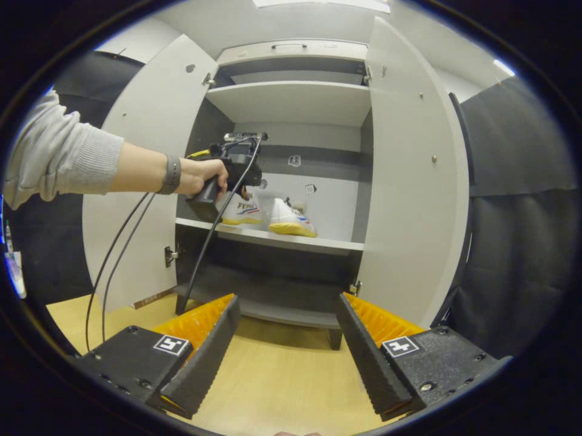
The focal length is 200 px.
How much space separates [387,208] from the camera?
269 millimetres

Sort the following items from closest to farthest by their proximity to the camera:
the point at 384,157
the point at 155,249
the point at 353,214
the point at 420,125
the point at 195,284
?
the point at 420,125 → the point at 384,157 → the point at 155,249 → the point at 195,284 → the point at 353,214

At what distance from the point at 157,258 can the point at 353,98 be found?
0.71 metres

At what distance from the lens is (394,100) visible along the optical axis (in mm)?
222

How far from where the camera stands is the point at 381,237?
283mm

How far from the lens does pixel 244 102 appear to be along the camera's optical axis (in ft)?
1.71

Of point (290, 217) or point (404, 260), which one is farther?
point (290, 217)

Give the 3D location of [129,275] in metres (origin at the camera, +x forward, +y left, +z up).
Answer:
(0.285, 0.343, -0.137)

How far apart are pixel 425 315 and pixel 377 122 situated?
1.282 feet

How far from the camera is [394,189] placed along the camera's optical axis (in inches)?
9.85

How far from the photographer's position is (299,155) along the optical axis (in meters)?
0.66

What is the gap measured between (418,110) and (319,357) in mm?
572

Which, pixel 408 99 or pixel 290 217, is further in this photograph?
pixel 290 217

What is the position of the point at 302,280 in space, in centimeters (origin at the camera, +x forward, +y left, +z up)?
(61.4, -4.0, -23.6)

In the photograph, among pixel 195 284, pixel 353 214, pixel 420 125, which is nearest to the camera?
pixel 420 125

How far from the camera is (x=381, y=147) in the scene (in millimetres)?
313

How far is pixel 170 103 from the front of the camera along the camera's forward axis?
1.058ft

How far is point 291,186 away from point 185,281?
495 millimetres

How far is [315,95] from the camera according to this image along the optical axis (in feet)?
1.50

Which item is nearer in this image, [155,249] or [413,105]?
[413,105]

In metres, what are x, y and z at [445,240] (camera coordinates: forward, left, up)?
(0.119, -0.125, -0.019)

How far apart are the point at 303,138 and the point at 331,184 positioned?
0.22m

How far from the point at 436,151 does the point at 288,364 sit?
511mm
